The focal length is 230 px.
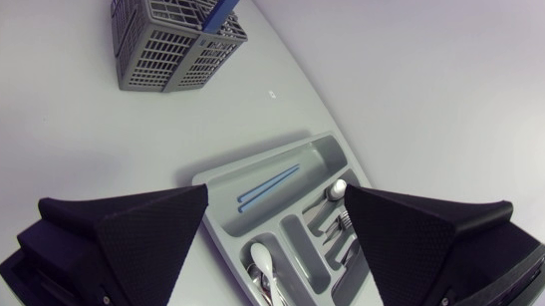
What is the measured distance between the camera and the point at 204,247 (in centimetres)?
23.6

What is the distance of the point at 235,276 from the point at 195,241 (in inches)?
2.31

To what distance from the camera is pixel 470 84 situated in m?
0.439

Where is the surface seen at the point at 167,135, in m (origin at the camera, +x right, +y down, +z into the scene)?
(-0.134, -0.021, 0.268)

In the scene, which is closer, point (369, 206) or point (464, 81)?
point (369, 206)

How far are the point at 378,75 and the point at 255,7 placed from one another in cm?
52.5

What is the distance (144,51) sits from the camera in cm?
20.1

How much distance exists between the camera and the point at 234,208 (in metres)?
0.290

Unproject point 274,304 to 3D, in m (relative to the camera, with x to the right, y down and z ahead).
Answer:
(0.001, 0.197, 0.246)

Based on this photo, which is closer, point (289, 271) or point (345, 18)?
point (289, 271)

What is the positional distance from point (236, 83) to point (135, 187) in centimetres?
29.0

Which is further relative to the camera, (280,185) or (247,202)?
(280,185)

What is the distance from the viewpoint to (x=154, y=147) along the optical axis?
0.248m

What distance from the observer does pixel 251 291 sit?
212 mm

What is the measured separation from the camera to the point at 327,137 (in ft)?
1.573

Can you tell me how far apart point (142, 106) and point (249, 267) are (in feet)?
0.792

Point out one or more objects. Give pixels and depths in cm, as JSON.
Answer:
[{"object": "basket", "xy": [173, 25], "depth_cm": 18.3}, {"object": "blue sticks", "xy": [268, 188], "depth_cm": 34.7}, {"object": "organizer", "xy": [204, 177], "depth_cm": 24.3}]

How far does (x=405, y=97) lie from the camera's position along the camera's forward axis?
1.874 ft
